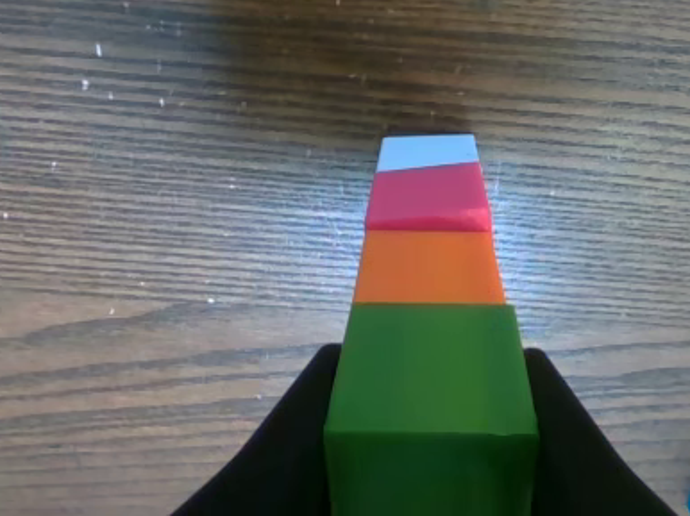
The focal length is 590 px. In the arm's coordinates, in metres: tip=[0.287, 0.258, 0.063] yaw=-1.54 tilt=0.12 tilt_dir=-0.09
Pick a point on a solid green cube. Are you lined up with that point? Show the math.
Solid green cube: at (433, 425)
Spot straight below the gripper: (429, 380)
Offset right in the picture: about 0.000 m
Offset up in the picture: about 0.012 m, ignoring height (the point only appears below the landing spot because of the viewpoint)
Picture right, in the arm's axes = (cos(yaw), sin(yaw)) = (cos(-1.54), sin(-1.54)) = (0.031, -1.000)
Picture up, in the arm's axes = (-sin(yaw), cos(yaw)) = (1.000, 0.031)
Move = offset right * picture right + offset up * picture up = 0.000 * (0.031, -1.000) + 0.012 * (1.000, 0.031) = (0.012, 0.000) m
Target = tip + move = (0.287, 0.258) + (0.012, 0.000) = (0.299, 0.258) m
Length of the move = sqrt(0.012^2 + 0.000^2) = 0.012 m
Lined up (within 0.02 m)? 0.012 < 0.02, so yes
